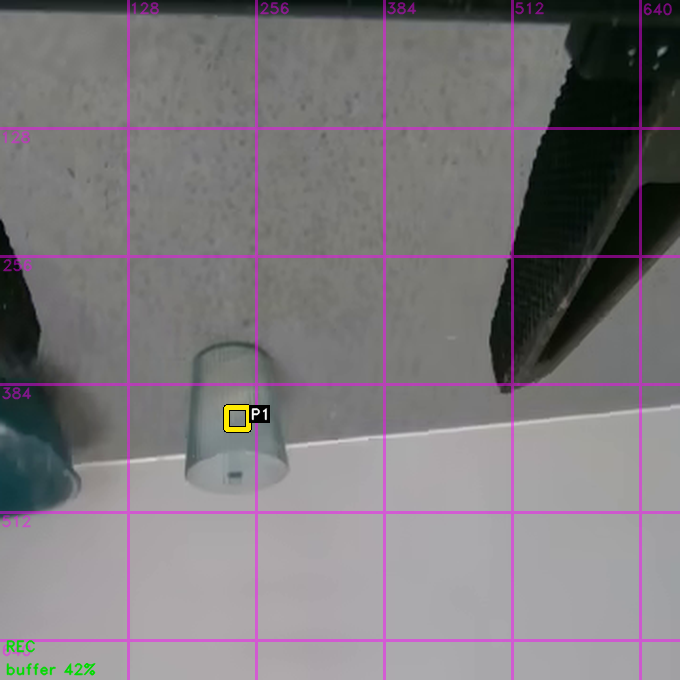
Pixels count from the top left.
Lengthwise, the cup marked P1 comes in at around 13.1cm.
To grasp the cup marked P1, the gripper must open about 7.4cm.
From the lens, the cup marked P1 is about 48.6cm away.
